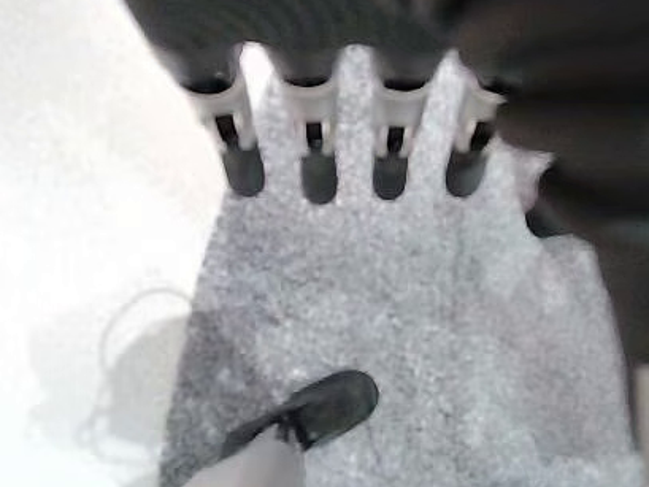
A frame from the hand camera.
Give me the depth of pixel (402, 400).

59.7 centimetres.

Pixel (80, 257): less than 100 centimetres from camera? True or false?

True.

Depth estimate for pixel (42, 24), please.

68.6 centimetres.

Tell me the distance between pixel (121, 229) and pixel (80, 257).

5.9 centimetres.

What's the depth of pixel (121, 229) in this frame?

63.0 centimetres.

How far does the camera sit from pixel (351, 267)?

63.7 centimetres.

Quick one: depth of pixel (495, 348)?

62.5 centimetres.

